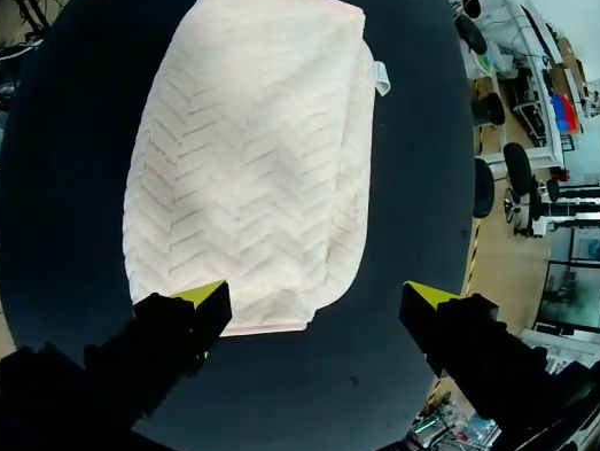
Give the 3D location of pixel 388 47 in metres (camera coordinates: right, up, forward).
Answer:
(0.116, 0.239, 0.245)

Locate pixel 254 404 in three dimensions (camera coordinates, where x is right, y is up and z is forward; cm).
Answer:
(-5.5, -20.1, 21.3)

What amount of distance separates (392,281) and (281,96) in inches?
9.04

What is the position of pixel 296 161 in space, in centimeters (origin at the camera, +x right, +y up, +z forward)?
(-0.3, 5.5, 20.2)

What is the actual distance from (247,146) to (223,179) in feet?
0.11

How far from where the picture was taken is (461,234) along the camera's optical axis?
0.31 m

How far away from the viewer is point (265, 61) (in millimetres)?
178

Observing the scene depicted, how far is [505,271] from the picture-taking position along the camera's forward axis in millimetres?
1566

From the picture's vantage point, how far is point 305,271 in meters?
0.21

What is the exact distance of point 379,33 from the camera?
238mm

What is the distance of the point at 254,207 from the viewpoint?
0.19m

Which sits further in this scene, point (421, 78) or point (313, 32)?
point (421, 78)

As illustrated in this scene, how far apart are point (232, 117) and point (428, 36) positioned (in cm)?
36.6

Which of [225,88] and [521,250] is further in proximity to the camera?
[521,250]

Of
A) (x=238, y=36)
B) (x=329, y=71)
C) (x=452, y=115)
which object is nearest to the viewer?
(x=238, y=36)

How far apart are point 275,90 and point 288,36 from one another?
6.5cm

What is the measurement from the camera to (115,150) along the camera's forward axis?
0.16 metres

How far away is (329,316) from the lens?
0.24 m

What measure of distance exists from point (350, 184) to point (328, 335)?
0.16 meters

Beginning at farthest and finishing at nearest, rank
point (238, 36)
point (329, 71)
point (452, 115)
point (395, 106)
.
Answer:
point (452, 115)
point (395, 106)
point (329, 71)
point (238, 36)

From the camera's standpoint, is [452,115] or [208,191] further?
[452,115]

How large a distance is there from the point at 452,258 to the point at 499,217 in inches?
71.93

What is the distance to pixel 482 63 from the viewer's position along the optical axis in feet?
3.26
